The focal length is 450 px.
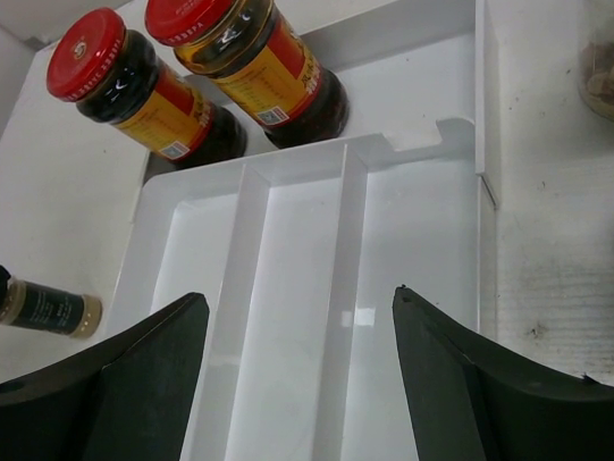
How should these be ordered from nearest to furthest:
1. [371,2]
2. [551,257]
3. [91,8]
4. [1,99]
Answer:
1. [551,257]
2. [371,2]
3. [91,8]
4. [1,99]

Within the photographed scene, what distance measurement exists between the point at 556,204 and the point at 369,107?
0.144 m

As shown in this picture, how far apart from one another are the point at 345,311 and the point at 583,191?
14.2 centimetres

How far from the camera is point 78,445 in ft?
0.227

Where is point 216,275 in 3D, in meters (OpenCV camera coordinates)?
(-0.068, 0.034, 0.336)

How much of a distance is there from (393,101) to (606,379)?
0.208m

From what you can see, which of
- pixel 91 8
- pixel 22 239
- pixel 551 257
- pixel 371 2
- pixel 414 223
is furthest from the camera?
pixel 91 8

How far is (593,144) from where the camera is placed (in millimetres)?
233

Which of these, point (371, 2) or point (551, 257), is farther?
point (371, 2)

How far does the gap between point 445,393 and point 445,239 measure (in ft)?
0.559

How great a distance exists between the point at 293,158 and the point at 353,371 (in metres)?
0.143

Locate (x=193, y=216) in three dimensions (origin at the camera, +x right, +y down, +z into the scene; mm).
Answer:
(-94, -12, 373)

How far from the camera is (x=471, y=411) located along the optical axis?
75 mm

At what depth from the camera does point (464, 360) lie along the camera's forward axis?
0.085 m

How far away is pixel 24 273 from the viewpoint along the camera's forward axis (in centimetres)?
49.7

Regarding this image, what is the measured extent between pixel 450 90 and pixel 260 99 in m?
0.122

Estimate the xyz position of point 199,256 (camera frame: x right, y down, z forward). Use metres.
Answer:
(-0.085, 0.020, 0.353)

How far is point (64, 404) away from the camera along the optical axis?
6.6cm

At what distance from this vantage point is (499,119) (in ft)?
0.870

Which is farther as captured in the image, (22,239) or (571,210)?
(22,239)

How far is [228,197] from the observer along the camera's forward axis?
35.9 centimetres

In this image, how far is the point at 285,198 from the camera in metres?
0.326
